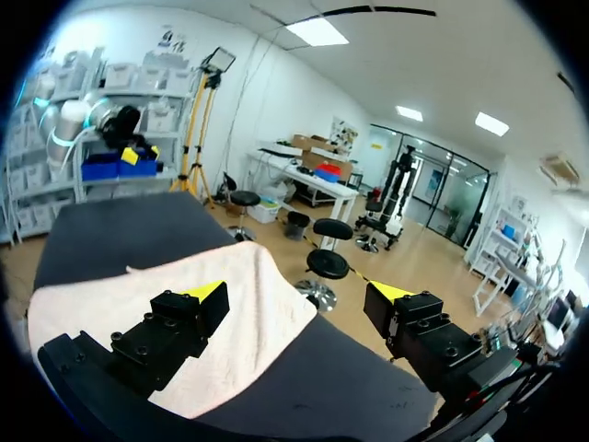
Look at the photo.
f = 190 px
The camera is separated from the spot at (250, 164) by 2684 millimeters.
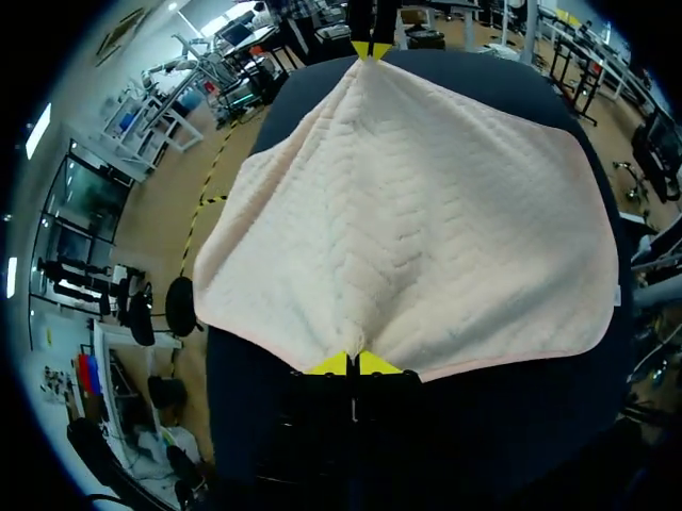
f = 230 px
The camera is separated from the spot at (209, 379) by 274 millimeters.
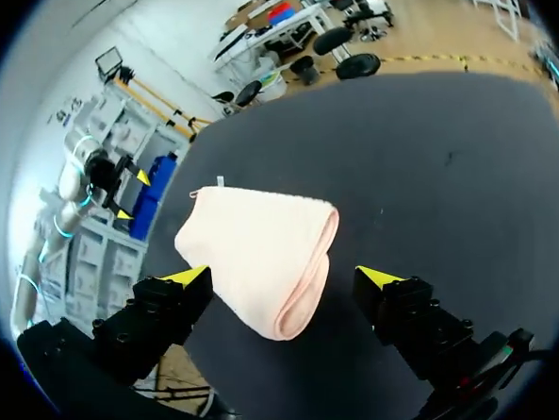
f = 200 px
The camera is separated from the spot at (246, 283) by 259 millimeters.
